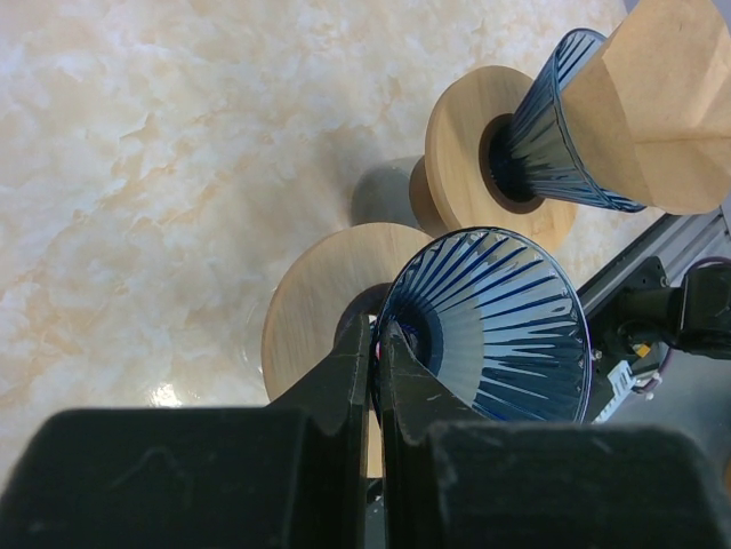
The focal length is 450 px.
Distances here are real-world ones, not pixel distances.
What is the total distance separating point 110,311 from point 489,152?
0.254 meters

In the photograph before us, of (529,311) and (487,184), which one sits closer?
(529,311)

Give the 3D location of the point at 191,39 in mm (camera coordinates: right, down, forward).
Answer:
(-129, -169, 317)

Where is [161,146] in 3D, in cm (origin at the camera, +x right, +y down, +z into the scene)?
(-14.3, -8.8, 30.3)

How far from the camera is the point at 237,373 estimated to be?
12.52 inches

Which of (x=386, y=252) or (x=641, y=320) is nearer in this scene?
(x=386, y=252)

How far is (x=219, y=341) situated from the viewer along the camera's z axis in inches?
12.34

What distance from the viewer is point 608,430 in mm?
32

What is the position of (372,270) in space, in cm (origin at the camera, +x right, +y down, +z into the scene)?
(0.1, -0.2, 20.6)

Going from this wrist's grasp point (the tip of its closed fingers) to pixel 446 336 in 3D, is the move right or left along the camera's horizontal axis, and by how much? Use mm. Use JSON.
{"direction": "right", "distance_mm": 29}

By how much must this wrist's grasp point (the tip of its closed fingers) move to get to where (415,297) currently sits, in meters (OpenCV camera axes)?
(0.015, -0.011, 0.016)

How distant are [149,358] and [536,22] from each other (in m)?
0.526

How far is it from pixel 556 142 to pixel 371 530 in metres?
0.320

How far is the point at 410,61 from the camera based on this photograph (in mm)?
413

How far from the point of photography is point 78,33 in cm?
28.3

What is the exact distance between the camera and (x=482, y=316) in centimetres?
17.2

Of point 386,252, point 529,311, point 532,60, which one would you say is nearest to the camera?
point 529,311

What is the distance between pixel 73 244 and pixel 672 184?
0.335m

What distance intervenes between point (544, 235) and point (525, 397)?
0.465ft

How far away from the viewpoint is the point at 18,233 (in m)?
0.261

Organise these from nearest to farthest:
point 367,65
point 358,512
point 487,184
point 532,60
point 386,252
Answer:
point 358,512, point 386,252, point 487,184, point 367,65, point 532,60

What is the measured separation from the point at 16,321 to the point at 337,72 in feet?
0.954

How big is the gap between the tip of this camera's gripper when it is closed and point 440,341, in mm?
41

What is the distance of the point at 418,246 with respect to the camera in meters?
0.218

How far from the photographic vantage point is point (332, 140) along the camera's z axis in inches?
14.49

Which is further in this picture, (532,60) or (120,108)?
(532,60)

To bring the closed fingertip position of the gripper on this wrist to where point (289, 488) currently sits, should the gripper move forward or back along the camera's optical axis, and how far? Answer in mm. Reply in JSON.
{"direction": "back", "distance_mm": 117}
